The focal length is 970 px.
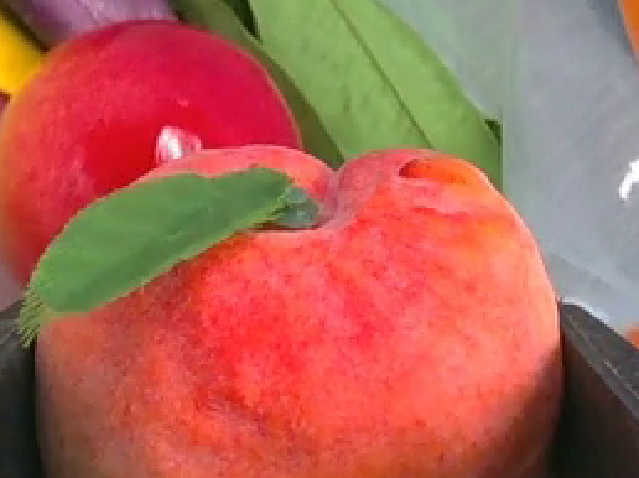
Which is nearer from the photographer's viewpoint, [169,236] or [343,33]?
[169,236]

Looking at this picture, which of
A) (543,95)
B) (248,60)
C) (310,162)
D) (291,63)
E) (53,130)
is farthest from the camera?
(543,95)

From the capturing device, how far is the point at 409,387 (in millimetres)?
107

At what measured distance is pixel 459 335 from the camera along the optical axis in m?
0.11

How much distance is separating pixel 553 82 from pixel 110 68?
0.798ft

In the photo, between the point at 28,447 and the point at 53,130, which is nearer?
the point at 28,447

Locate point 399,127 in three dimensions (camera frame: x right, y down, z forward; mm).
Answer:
(25, -34, 298)

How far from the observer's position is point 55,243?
114mm

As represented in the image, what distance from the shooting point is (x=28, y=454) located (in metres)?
0.13

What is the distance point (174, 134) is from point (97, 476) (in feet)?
0.36

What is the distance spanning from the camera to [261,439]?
10.4 cm

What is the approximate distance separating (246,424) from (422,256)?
29mm

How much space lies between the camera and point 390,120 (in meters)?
0.30

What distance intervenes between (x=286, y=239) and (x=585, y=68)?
333 millimetres

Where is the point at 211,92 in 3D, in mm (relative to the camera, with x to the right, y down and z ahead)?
(-24, -33, 217)

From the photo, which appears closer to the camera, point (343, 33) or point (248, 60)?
point (248, 60)

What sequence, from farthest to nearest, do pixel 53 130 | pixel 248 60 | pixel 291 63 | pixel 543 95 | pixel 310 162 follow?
pixel 543 95
pixel 291 63
pixel 248 60
pixel 53 130
pixel 310 162

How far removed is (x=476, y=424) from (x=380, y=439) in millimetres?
12

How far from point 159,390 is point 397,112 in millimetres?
204

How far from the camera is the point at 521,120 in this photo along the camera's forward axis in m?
0.40

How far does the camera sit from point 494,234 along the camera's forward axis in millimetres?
122

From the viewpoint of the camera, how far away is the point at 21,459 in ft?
0.40

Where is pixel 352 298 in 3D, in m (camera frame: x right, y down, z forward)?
(0.004, 0.007, 0.110)
